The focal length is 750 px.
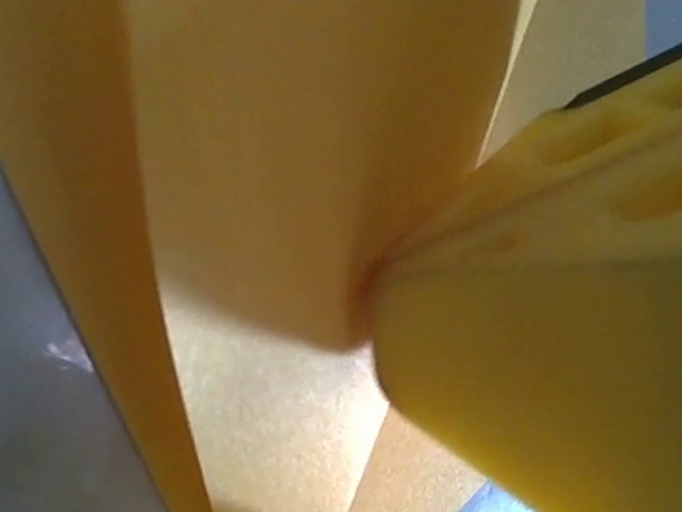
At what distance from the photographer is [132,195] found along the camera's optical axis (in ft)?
0.201

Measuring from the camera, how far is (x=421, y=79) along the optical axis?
8.4 cm

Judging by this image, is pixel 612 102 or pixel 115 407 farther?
pixel 612 102

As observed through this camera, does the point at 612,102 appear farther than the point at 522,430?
Yes

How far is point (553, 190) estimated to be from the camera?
7.2cm

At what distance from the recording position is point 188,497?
0.244 feet

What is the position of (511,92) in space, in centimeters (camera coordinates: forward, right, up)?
(9.8, 2.2, 2.1)

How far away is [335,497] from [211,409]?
25mm

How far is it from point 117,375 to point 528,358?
0.036 metres

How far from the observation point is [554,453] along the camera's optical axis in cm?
6.4

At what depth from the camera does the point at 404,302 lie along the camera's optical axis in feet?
0.240

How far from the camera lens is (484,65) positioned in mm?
93

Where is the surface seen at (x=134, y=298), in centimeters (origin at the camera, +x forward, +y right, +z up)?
(6.4, -1.8, -0.4)

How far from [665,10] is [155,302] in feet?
0.327

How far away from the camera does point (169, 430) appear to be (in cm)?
7.1

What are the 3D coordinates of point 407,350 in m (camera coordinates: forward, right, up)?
(0.074, 0.007, -0.009)

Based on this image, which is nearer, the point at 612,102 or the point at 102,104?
the point at 102,104

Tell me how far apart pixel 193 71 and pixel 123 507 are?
0.134ft

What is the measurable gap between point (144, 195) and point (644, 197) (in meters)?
0.041

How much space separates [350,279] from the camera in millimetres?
82

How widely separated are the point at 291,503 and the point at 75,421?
0.099 ft
